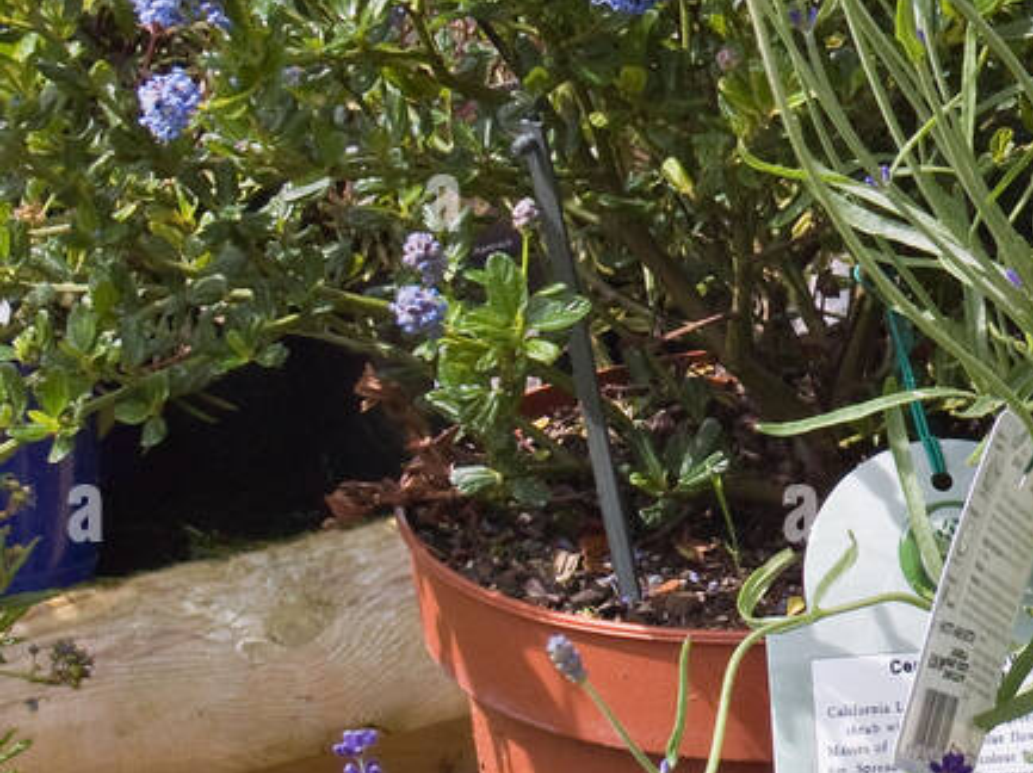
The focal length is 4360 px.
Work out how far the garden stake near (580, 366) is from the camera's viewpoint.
Approximately 157.3 centimetres.

